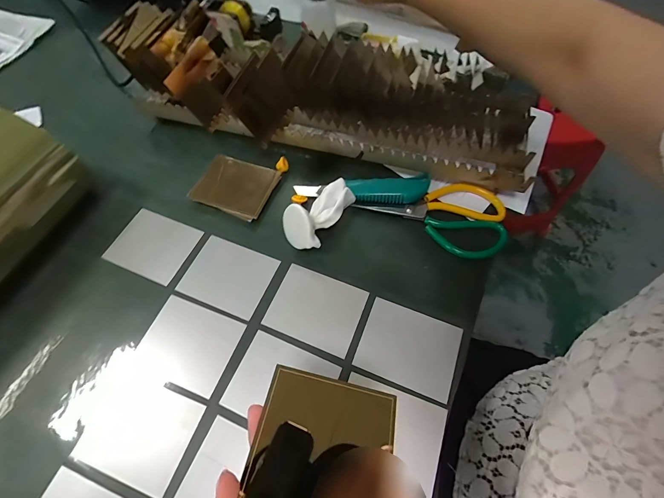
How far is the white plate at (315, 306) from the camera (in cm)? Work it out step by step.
Opposite edges: (276, 293), (357, 325)
Actual span ~ 9.9 cm
Apparent span = sqrt((357 - 276)**2 + (325 - 293)**2) = 87 px
Focal length ~ 320 px
Distance from the camera = focal length * actual span / apparent span = 320 * 9.9 / 87 = 36.4 cm
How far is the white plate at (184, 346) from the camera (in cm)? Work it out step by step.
Opposite edges: (150, 325), (227, 364)
Actual span ~ 9.2 cm
Apparent span = sqrt((227 - 150)**2 + (364 - 325)**2) = 86 px
Distance from the camera = focal length * actual span / apparent span = 320 * 9.2 / 86 = 34.2 cm
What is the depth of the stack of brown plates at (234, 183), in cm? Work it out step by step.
Opposite edges: (187, 195), (281, 174)
Actual span ~ 13.1 cm
Apparent span = sqrt((281 - 187)**2 + (195 - 174)**2) = 96 px
Distance from the camera = focal length * actual span / apparent span = 320 * 13.1 / 96 = 43.7 cm
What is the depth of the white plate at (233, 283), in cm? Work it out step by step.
Opposite edges: (193, 261), (264, 291)
Actual span ~ 9.3 cm
Apparent span = sqrt((264 - 193)**2 + (291 - 261)**2) = 77 px
Distance from the camera = focal length * actual span / apparent span = 320 * 9.3 / 77 = 38.6 cm
